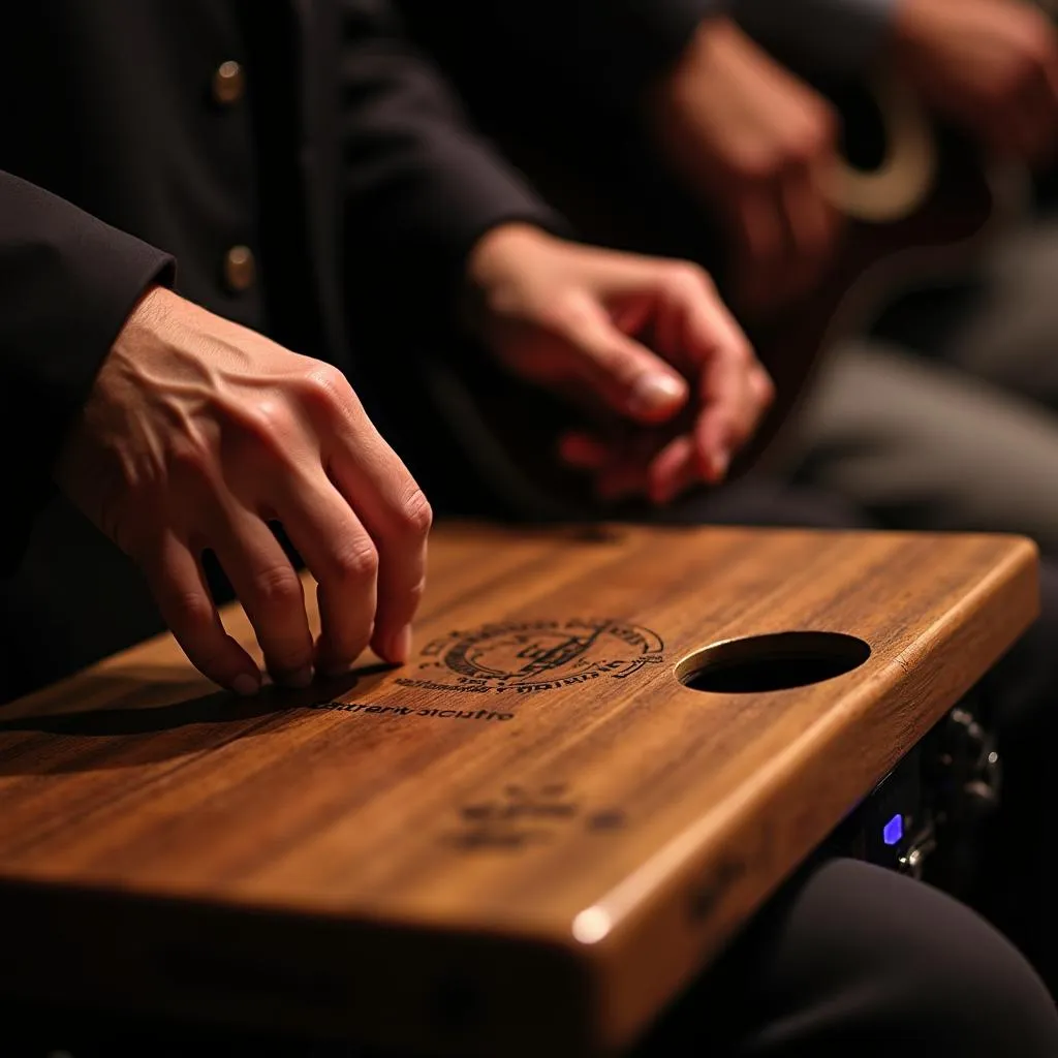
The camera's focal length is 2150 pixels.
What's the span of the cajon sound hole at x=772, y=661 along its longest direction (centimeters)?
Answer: approx. 7.5 centimeters
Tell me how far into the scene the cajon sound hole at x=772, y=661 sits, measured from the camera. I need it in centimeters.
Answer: approx. 83.4 centimeters
